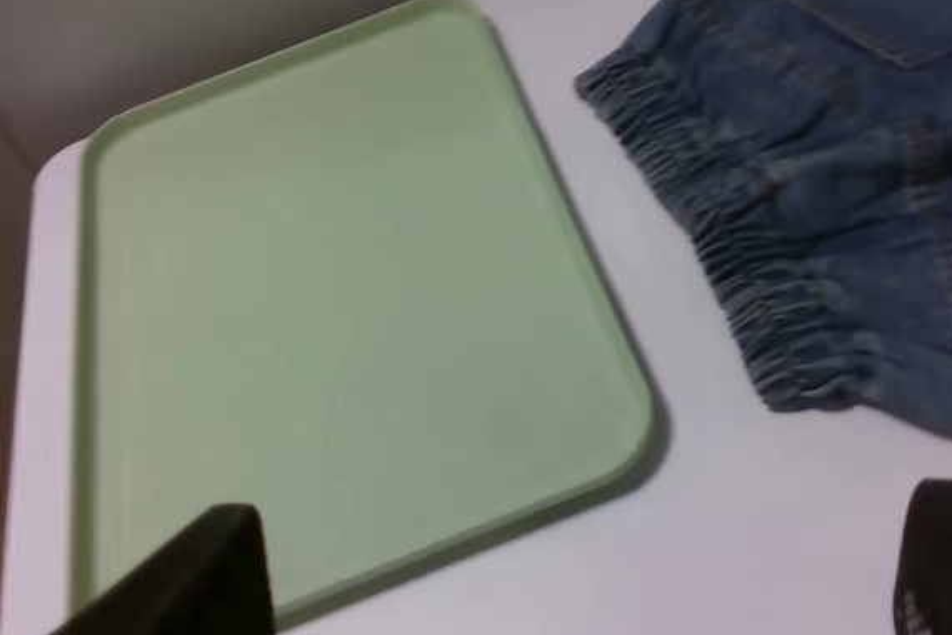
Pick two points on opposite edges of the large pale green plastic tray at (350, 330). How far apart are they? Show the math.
Actual size ≈ 26.0 cm
Edge pixels: (77, 420), (573, 224)
Size in pixels = √((573 − 77)² + (420 − 224)²) = 533 px
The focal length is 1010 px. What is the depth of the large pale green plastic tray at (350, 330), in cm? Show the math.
Depth = focal length × actual size / size in pixels = 1010 × 26.0 / 533 = 49.3 cm
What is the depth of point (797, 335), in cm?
43.0
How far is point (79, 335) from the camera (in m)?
0.533
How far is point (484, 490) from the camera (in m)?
0.420
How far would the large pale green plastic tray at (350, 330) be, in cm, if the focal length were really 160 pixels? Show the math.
Depth = focal length × actual size / size in pixels = 160 × 26.0 / 533 = 7.8 cm
